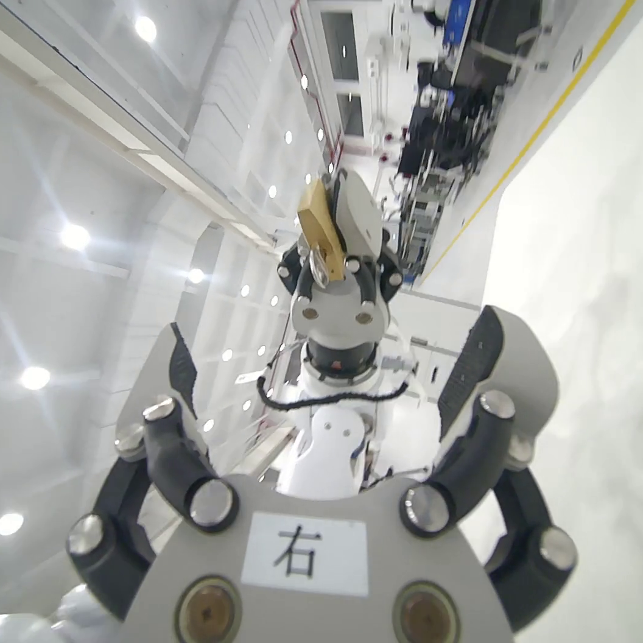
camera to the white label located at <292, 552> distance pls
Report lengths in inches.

2.3 in

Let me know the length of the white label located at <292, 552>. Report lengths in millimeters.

26 mm

